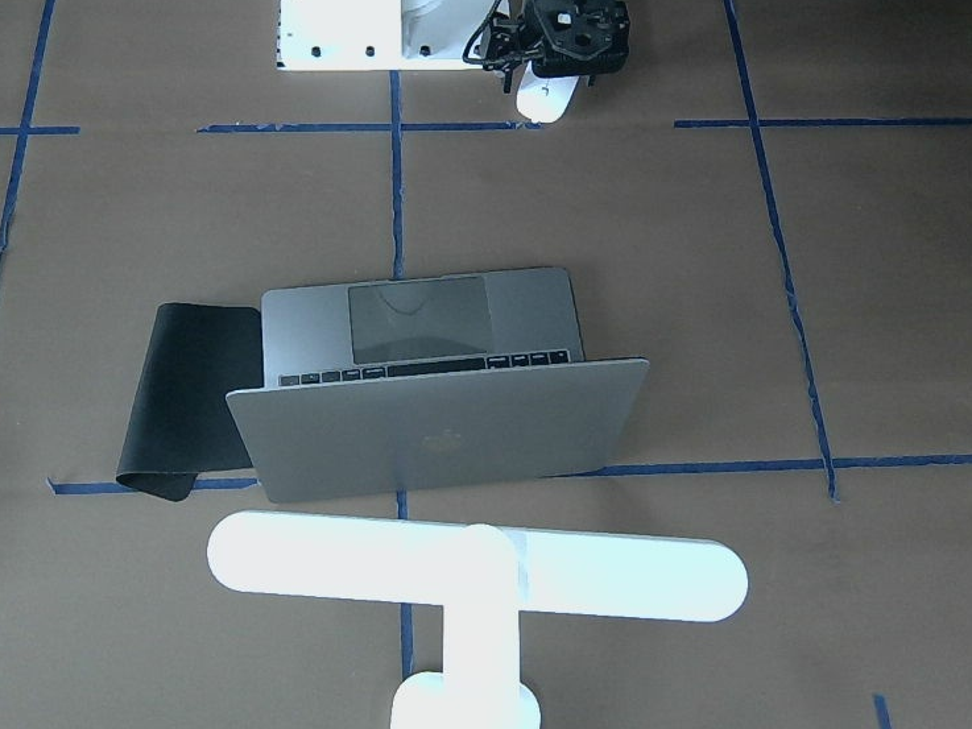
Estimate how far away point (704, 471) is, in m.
0.849
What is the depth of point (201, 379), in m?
0.858
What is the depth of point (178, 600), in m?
0.782
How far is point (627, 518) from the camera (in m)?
0.828
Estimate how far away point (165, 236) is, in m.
0.928
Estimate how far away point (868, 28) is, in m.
1.083
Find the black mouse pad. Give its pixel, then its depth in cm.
(182, 426), 83.9 cm
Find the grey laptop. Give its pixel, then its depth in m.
(371, 390), 0.650 m
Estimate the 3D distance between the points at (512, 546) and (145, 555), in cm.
45.5
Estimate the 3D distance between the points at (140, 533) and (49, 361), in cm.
19.6
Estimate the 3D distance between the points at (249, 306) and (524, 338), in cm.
27.2
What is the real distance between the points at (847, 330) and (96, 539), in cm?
74.6
